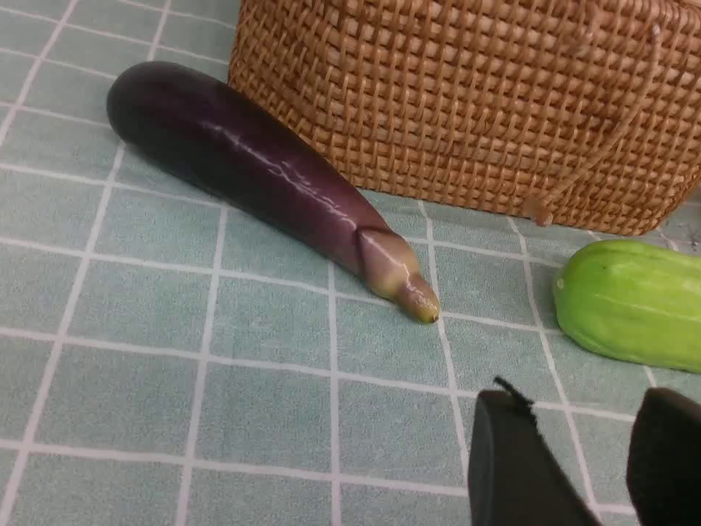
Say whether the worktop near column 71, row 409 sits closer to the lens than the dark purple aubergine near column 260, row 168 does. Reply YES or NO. YES
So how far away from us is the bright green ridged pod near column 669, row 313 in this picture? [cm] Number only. 27.2
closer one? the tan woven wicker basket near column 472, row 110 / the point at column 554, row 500 point at column 554, row 500
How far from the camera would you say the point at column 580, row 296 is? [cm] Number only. 27.3
